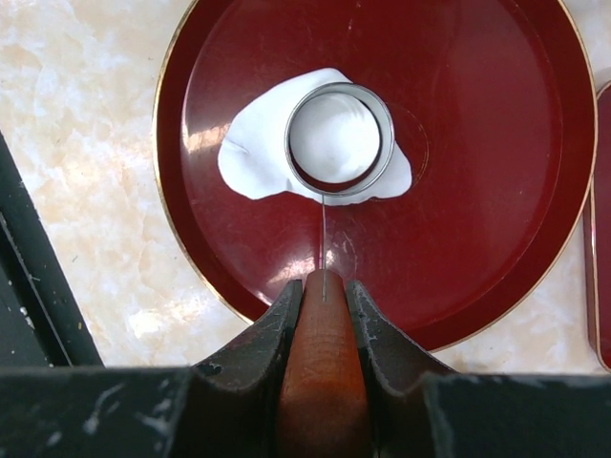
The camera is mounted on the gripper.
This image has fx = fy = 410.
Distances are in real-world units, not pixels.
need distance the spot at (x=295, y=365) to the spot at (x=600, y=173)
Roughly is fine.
approximately 33cm
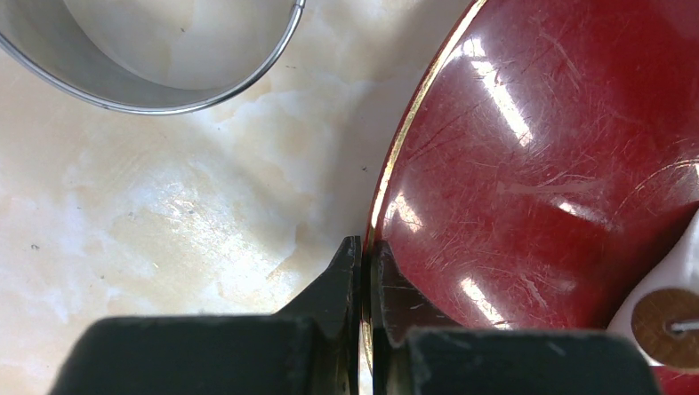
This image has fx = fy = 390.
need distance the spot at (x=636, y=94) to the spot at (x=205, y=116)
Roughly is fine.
approximately 16cm
